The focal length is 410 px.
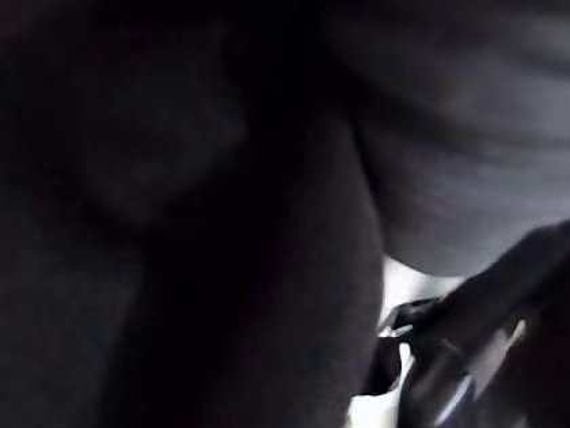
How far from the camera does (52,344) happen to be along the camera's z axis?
0.240ft

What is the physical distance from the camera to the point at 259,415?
0.07 m

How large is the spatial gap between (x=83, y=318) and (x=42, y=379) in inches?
0.46

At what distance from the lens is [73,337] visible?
0.07 meters

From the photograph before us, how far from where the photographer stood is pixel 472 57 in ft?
0.26

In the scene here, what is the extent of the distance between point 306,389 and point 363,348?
1.2cm

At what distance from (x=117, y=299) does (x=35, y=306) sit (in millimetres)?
13

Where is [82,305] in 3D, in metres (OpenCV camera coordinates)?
(-0.038, 0.017, 0.077)

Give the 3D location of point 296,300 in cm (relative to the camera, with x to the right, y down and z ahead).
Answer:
(0.2, 1.6, 7.3)

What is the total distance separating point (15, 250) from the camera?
0.08 metres

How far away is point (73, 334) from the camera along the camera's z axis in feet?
0.24

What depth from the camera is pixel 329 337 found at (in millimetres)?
67

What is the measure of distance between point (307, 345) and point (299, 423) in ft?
0.04

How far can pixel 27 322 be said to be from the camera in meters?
0.07

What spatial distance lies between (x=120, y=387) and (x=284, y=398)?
0.097 ft

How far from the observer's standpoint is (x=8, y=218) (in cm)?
7.9

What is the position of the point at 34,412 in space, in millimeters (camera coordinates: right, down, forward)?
(-41, 33, 68)
